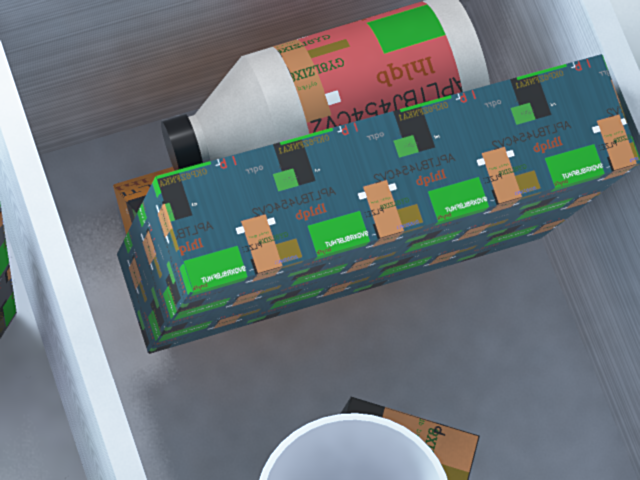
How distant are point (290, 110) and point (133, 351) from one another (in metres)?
0.192

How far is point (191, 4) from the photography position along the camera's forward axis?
1147 millimetres

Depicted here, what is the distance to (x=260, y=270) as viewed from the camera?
3.271 ft

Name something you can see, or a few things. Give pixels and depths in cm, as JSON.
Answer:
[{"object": "bottle", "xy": [333, 81], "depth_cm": 112.5}]

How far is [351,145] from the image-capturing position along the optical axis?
1.018 metres

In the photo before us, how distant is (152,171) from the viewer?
4.169 feet

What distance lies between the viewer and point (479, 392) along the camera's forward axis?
4.079 ft

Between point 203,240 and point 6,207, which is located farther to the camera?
point 6,207

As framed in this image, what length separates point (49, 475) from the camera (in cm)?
121.1

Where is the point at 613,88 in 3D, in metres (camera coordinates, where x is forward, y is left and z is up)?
(1.050, -0.138, 0.071)

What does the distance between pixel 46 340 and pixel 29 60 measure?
0.154 metres

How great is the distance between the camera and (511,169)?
3.382ft

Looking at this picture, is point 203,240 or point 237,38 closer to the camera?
point 203,240

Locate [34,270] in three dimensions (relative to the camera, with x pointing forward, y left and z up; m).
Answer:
(1.114, 0.143, -0.015)

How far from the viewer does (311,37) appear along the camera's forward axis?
45.14 inches

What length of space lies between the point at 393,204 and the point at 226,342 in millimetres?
251

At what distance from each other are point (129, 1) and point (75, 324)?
0.627 ft
